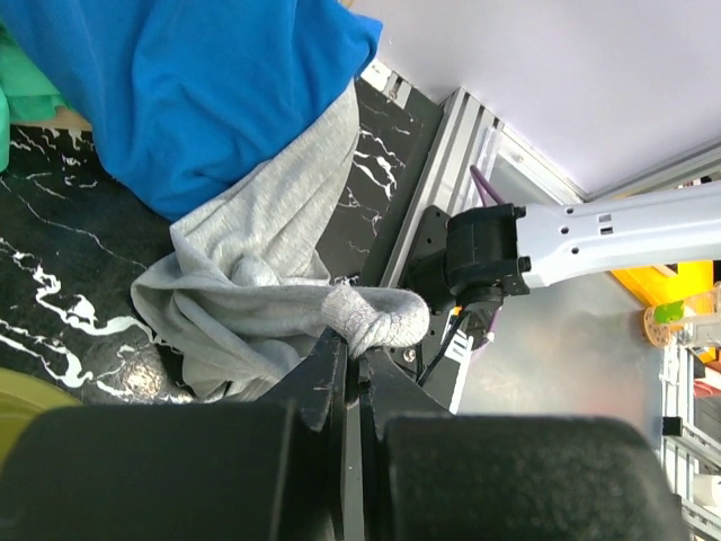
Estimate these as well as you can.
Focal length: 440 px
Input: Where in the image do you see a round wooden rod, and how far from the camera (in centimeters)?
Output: I don't see the round wooden rod anywhere in the frame.
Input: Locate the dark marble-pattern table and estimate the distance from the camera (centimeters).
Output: <58, 259>, 34 cm
